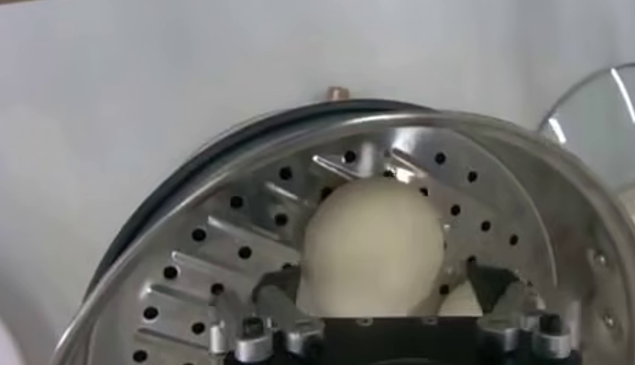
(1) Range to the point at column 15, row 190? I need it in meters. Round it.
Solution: Around 0.35 m
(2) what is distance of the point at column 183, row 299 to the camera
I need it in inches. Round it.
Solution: Around 9 in
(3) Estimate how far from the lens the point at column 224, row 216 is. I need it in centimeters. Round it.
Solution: Around 23 cm
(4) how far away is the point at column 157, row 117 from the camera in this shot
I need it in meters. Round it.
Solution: Around 0.36 m
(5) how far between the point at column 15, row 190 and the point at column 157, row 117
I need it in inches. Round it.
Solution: Around 4 in
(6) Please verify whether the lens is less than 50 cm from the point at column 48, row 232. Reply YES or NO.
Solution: YES
